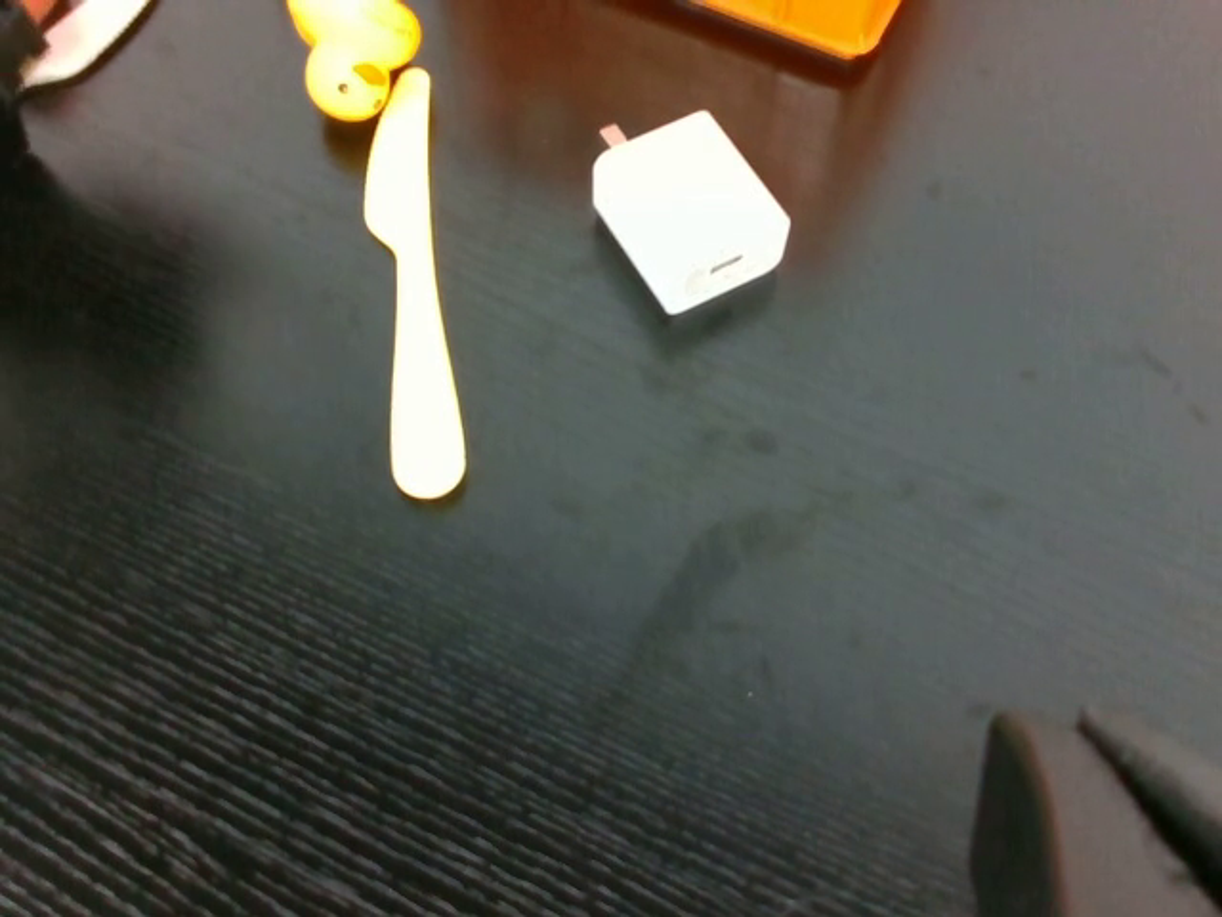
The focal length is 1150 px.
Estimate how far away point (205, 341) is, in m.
0.381
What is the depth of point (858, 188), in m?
0.414
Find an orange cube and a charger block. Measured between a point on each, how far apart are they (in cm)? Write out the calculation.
Orange cube: pixel (846, 29), depth: about 43.0 cm
Charger block: pixel (684, 205), depth: about 37.8 cm
Offset across the image: about 9.9 cm
Depth offset = 43.0 - 37.8 = 5.2 cm
Total distance = sqrt(offset across the image^2 + depth offset^2) = sqrt(9.9^2 + 5.2^2) = 11.2 cm
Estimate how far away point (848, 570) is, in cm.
35.0
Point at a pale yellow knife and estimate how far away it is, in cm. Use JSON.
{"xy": [426, 419], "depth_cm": 36.7}
